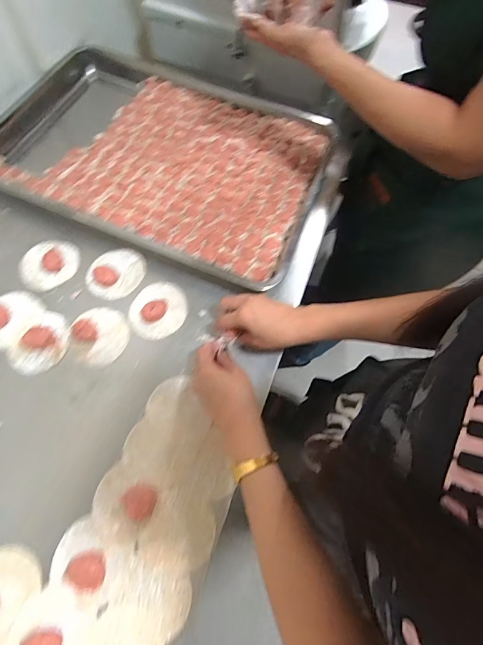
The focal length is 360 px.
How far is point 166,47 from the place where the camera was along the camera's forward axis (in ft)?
2.524

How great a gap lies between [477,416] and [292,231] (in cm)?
43.6

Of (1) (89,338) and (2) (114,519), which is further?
(1) (89,338)

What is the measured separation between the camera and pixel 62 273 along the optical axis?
555 mm

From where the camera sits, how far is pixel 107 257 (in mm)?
561

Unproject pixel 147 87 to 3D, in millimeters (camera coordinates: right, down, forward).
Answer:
(-198, -495, 666)

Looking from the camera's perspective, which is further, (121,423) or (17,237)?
(17,237)

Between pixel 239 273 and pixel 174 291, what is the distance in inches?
4.20

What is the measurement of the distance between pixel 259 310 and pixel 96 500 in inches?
11.73

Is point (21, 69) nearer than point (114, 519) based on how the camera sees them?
No

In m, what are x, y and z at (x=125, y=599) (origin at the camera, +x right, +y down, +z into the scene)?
(-0.126, 0.289, 0.440)

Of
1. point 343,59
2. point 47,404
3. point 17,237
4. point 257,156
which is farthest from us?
point 257,156

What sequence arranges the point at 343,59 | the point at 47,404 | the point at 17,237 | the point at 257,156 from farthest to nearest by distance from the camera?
the point at 257,156, the point at 17,237, the point at 47,404, the point at 343,59

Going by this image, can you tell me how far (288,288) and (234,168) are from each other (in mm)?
241

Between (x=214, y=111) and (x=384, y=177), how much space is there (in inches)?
13.95

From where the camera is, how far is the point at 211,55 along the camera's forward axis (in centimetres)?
75.0

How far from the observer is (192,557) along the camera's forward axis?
1.505 ft

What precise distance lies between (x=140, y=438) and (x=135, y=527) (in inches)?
3.70

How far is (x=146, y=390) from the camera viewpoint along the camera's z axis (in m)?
0.525

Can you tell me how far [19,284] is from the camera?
1.772ft

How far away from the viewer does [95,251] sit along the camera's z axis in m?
0.570

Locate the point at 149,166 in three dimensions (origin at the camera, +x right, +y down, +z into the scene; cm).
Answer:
(-16.6, -28.6, 59.8)

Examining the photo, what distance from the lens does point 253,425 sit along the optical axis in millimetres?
423
